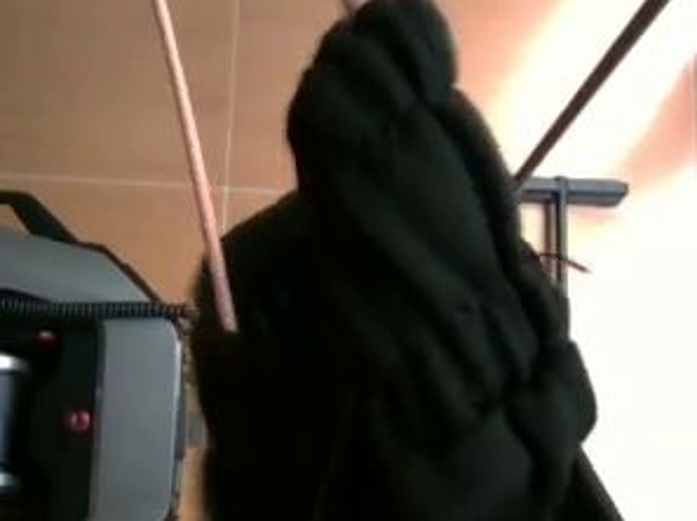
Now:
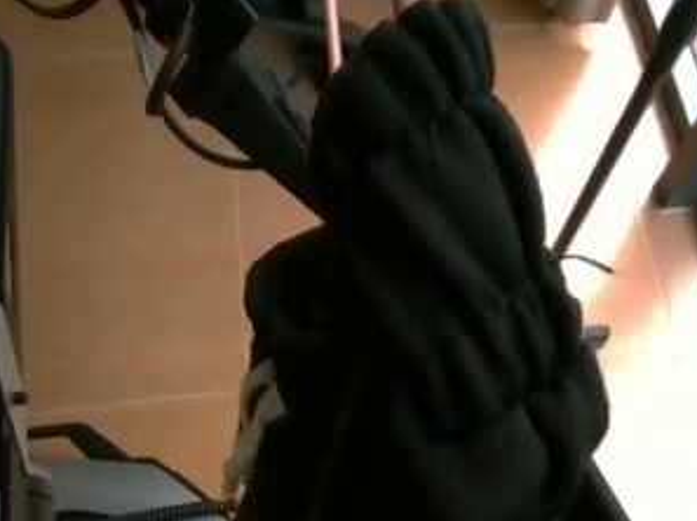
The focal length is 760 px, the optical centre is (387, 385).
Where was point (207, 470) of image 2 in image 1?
[166, 270]
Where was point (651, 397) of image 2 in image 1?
[655, 271]
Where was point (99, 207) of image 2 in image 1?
out of view
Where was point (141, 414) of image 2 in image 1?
[101, 195]
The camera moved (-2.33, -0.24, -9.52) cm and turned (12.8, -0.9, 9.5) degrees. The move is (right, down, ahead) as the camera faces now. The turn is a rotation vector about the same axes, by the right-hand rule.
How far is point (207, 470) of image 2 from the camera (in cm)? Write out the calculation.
Same point in image 1: (166, 270)
Lens distortion: small
Corrected for the turn = (166, 270) rotated by (-12.8, 0.9, -9.5) degrees = (178, 477)
Parallax in x = 178 − 207 = -29 px
Pixels from centre = 178 − 387 = -209 px
Depth = (focal length × move right − pixels from centre × move ahead) ÷ parallax = (760 × (-2.33) − (-209) × (-9.52)) ÷ (-29) = (-1770.8 − 1989.68) ÷ (-29) = -3760.48 ÷ (-29) = 129.7 cm
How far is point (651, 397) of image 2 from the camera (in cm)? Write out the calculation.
Same point in image 1: (655, 271)
Lens distortion: small
Corrected for the turn = (655, 271) rotated by (-12.8, 0.9, -9.5) degrees = (656, 398)
Parallax in x = 656 − 651 = 5 px, too small to triangulate
Depth by eye ≈ 137.5 cm
